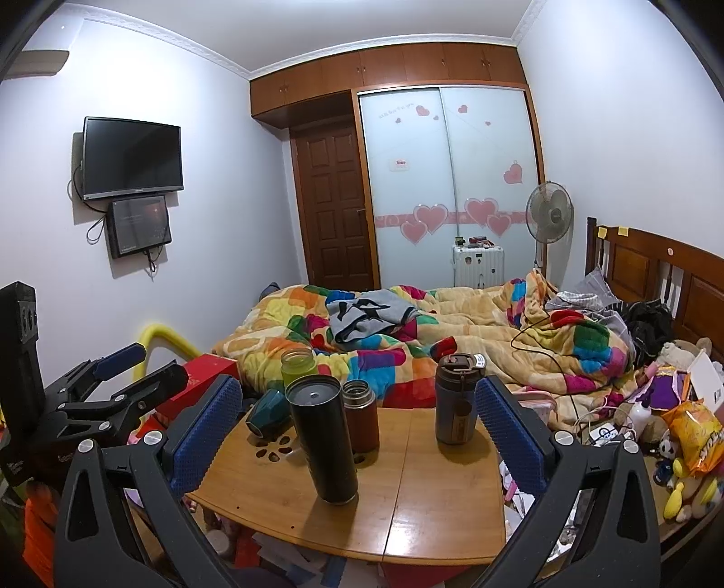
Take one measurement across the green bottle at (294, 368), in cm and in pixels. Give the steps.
True span: about 5.9 cm
Opposite edges: (281, 372), (316, 363)
Span in pixels = sqrt((316 - 281)^2 + (372 - 363)^2) = 36 px
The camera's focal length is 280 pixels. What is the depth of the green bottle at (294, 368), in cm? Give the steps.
Depth = focal length * true span / span in pixels = 280 * 5.9 / 36 = 45.9 cm
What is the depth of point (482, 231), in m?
2.104
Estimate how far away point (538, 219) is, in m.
1.483
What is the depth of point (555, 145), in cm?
145.5
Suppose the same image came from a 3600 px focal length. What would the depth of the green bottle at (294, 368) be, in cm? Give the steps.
Depth = focal length * true span / span in pixels = 3600 * 5.9 / 36 = 590.0 cm
